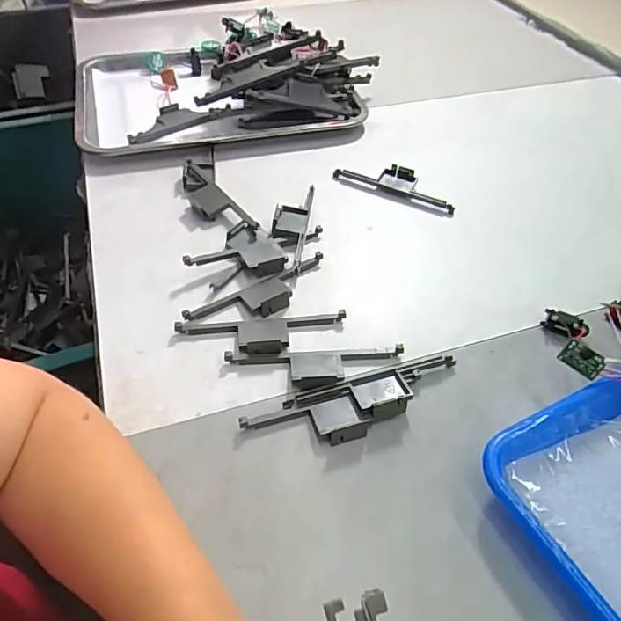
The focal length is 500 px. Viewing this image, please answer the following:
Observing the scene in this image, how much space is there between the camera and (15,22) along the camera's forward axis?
3.543 ft

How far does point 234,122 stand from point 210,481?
0.465 m

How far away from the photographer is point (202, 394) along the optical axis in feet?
1.220

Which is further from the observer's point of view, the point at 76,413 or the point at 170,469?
the point at 170,469

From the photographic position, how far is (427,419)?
1.196 ft

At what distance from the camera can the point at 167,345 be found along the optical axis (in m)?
0.401

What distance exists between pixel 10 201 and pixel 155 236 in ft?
1.800

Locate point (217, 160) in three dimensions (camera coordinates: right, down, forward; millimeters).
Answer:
(-109, -176, 587)

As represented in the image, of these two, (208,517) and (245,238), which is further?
(245,238)

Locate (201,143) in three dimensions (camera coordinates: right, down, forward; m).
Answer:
(-0.127, -0.195, 0.583)

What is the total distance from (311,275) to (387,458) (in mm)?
187

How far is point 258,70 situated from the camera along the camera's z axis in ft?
2.034

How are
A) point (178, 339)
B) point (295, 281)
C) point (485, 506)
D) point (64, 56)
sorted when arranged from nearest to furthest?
point (485, 506), point (178, 339), point (295, 281), point (64, 56)

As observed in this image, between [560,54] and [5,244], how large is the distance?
99.8cm

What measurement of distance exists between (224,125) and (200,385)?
0.390m

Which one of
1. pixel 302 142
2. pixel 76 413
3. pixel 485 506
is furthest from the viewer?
pixel 302 142

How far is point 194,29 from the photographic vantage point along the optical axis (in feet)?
2.932

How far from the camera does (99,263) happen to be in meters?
0.465

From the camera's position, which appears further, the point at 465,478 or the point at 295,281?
the point at 295,281

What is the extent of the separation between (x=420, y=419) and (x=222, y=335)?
169 millimetres

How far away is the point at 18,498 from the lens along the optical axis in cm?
26.5

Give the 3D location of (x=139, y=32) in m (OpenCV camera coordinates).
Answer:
(-0.297, -0.484, 0.867)

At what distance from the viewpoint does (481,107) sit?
0.720 metres
